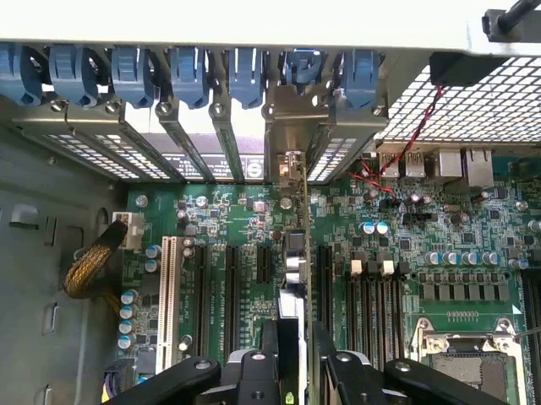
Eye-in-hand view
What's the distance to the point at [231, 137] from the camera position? 148 mm.
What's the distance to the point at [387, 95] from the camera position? 131 mm.
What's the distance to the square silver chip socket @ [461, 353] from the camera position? 219 mm.
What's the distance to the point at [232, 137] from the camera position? 148 mm.
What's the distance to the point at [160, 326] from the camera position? 210 mm.
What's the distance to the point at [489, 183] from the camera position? 210 mm.
